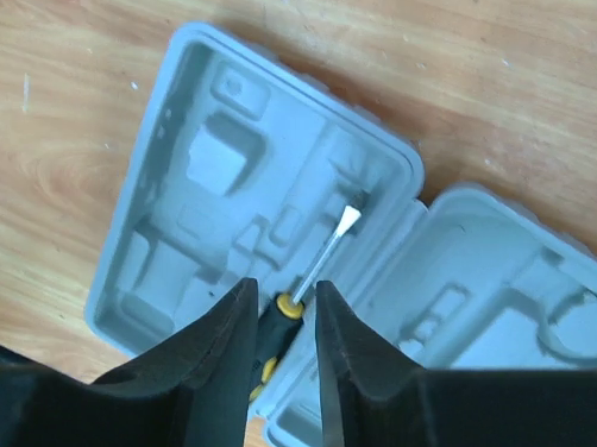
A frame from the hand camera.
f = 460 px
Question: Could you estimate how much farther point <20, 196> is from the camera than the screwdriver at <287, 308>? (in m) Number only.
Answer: 0.052

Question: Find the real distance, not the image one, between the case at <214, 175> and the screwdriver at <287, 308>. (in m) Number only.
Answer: 0.076

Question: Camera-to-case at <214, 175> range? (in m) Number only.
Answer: 0.220

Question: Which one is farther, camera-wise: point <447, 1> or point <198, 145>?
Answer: point <198, 145>

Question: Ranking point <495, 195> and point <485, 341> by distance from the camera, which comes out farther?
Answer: point <485, 341>

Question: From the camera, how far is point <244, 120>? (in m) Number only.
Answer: 0.218

